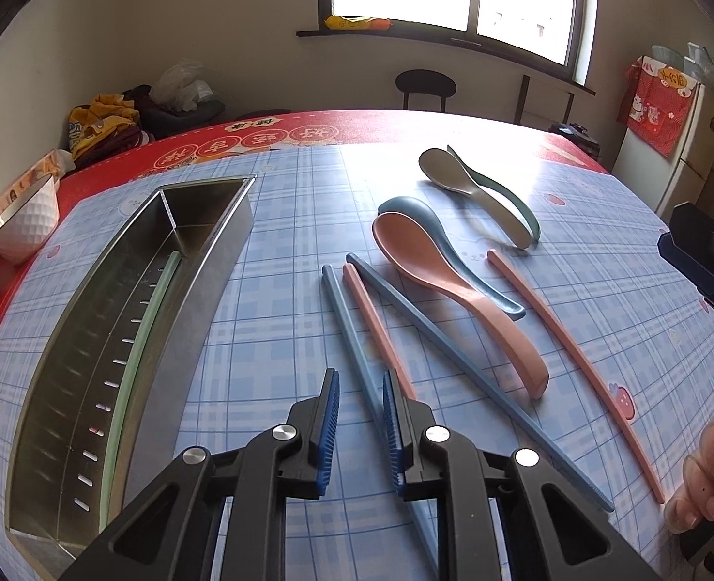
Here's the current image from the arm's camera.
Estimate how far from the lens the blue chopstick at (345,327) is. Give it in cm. 15.6cm
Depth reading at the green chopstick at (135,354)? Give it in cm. 13.7cm
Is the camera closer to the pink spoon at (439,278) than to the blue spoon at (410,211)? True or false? true
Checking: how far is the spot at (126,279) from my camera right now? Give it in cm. 16.9cm
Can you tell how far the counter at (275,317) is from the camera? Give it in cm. 16.5cm
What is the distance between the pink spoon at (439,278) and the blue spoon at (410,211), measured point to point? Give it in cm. 6.4cm
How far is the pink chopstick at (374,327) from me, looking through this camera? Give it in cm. 15.6cm
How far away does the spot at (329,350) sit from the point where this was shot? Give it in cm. 15.3cm
